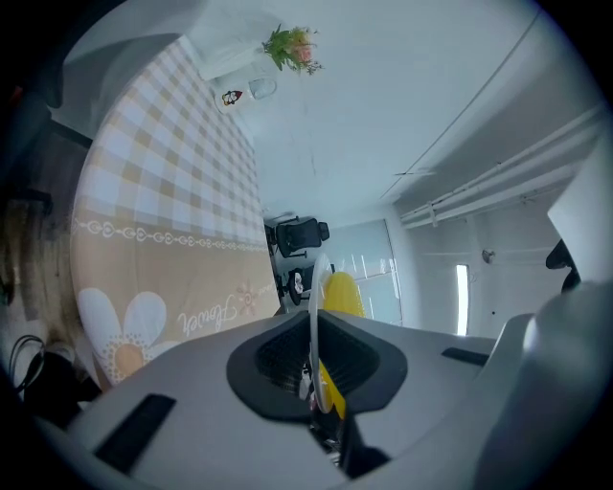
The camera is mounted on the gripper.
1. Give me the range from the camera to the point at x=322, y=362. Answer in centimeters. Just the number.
9.1
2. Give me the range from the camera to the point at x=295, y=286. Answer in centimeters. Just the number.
204.4
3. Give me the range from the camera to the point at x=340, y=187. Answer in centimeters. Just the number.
149.9
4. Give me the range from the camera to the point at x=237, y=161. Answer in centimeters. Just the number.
45.9
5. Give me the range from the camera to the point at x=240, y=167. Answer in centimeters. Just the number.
48.3
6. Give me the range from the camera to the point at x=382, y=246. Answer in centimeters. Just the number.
244.5
